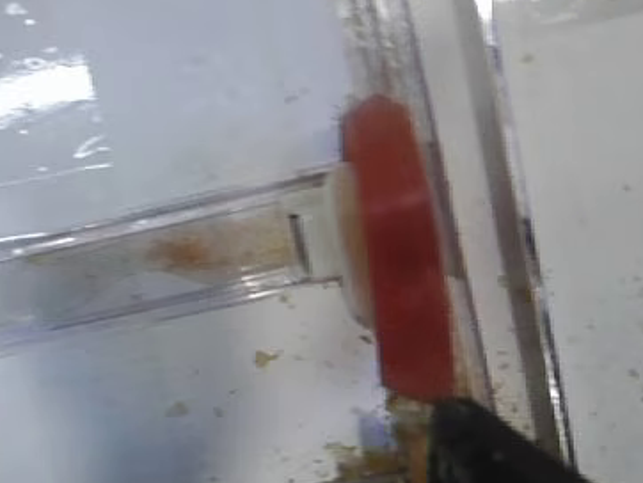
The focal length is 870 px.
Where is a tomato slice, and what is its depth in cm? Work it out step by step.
Position in the image: (379, 139)
Opposite edges: (374, 96), (426, 400)
Size in the image = sqrt((426 - 374)**2 + (400 - 96)**2) = 308 px
Physical size ~ 8.2 cm
Depth = focal length * physical size / size in the image = 870 * 8.2 / 308 = 23.2 cm
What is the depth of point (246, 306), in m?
0.281
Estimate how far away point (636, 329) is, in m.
0.276
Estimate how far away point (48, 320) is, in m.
0.283
